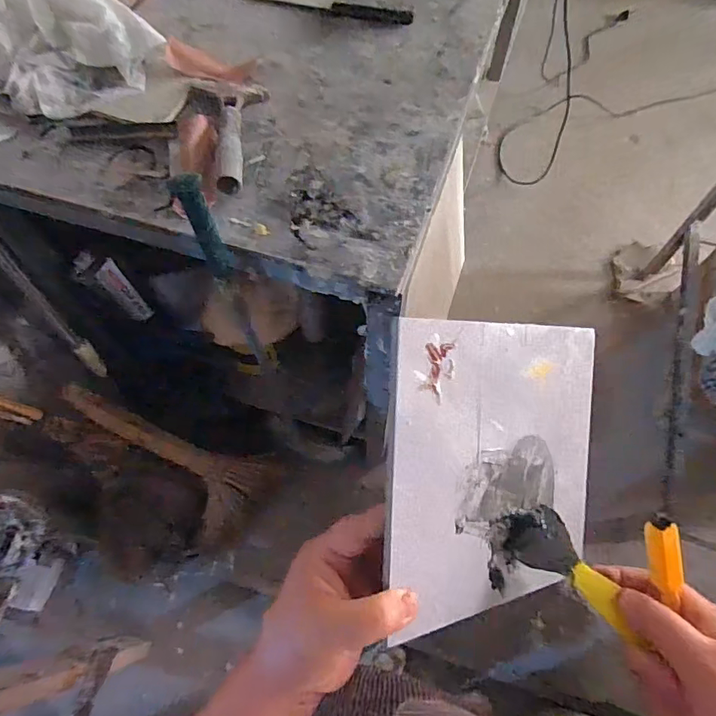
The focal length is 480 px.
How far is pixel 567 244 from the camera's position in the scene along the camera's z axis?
142.5cm

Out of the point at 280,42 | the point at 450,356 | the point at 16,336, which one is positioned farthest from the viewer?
the point at 16,336

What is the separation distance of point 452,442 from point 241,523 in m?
0.933

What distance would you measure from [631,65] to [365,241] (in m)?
1.717

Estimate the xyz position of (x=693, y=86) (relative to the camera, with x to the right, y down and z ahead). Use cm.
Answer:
(108.6, -87.9, 155.2)

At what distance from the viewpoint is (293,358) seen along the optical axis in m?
1.039

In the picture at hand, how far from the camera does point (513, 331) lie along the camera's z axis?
1.096 ft

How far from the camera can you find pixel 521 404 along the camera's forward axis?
1.132ft

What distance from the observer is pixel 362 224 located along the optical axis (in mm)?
521

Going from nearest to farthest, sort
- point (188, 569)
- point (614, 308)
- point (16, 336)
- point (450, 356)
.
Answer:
point (450, 356) < point (16, 336) < point (188, 569) < point (614, 308)

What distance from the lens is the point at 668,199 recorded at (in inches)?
56.36

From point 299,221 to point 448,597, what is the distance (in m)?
0.393

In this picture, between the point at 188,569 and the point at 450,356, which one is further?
the point at 188,569

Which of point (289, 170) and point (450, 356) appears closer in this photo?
point (450, 356)

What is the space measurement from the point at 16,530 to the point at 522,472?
62.9 cm

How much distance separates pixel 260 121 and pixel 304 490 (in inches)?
31.64

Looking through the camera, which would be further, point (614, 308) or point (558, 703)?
point (614, 308)

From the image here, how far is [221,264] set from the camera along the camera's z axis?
0.506 m

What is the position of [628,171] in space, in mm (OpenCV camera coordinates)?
(843, -582, 1497)

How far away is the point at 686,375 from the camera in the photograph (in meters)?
1.018

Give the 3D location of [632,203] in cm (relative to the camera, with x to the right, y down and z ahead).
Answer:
(83.1, -46.6, 145.1)

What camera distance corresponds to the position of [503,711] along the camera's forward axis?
1022mm

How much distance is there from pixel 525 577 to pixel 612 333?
1.045 m
